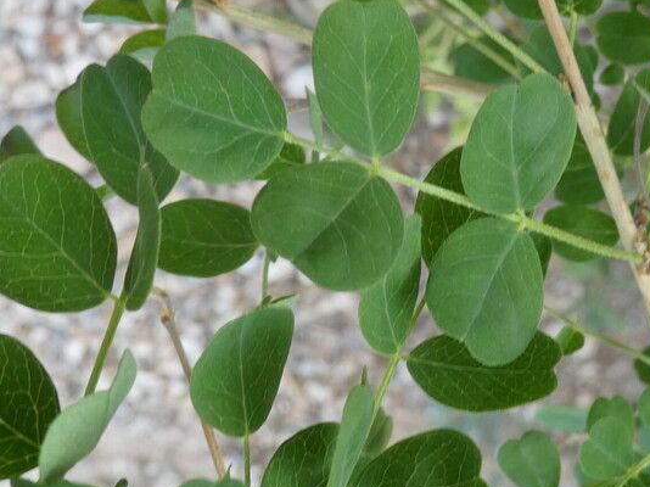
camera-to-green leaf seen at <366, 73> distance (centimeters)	17.2
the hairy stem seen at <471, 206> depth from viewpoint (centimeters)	17.5
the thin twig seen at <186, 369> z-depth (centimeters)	19.0
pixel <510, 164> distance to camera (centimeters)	17.3
